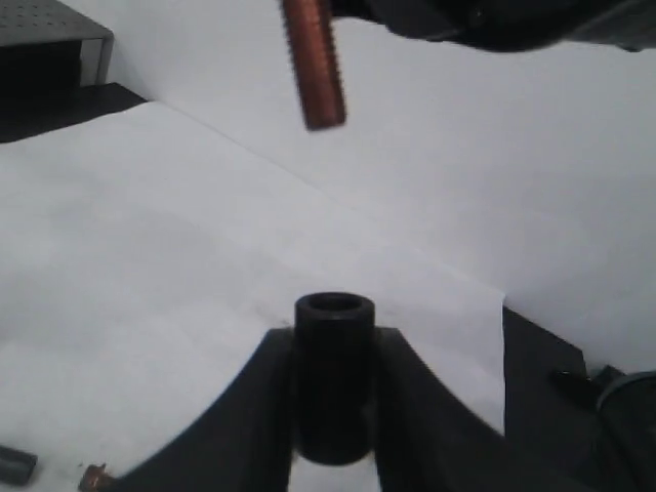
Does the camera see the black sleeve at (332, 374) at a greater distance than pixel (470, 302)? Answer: no
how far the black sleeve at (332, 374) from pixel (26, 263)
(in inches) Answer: 15.5
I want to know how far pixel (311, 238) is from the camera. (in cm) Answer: 60.9
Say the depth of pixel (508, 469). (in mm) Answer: 65
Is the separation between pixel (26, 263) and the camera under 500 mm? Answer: yes
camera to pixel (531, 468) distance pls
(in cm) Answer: 6.6
